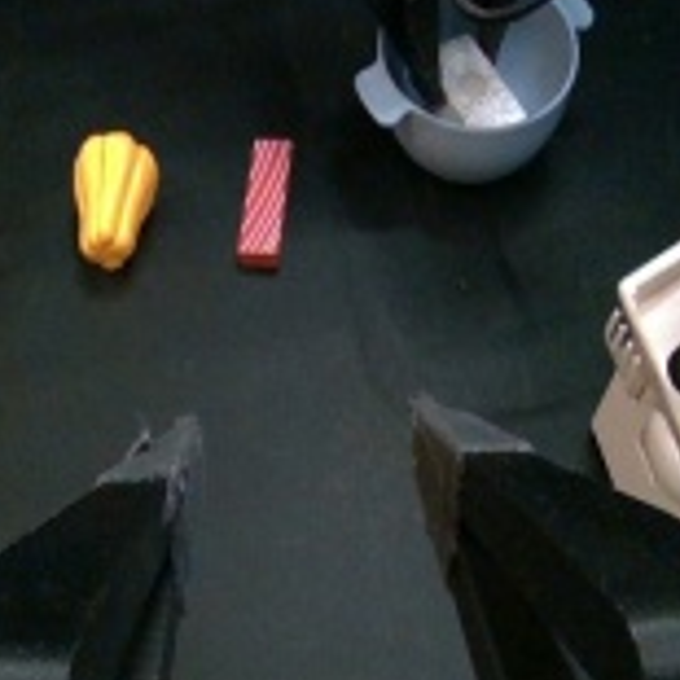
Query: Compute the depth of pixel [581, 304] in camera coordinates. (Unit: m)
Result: about 0.418 m
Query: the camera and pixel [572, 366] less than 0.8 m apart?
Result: yes
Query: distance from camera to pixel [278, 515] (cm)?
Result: about 36.2 cm
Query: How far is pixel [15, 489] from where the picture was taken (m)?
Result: about 0.370 m
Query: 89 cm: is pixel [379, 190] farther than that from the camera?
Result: no
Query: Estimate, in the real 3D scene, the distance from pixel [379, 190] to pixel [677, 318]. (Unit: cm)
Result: about 21.5 cm
